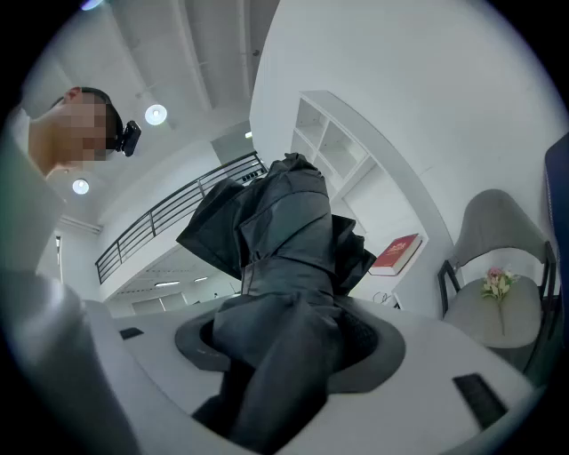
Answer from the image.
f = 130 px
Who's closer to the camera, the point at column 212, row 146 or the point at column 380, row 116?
It's the point at column 380, row 116.
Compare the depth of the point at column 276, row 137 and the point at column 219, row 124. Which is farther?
The point at column 219, row 124 is more distant.
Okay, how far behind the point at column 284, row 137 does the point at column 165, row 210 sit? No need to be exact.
1.0 m, approximately.
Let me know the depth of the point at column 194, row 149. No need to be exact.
It's 3.1 m away.
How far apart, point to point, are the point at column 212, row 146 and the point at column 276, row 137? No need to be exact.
Best guess: 2.8 m.
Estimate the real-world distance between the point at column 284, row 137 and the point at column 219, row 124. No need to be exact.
About 3.3 m apart.
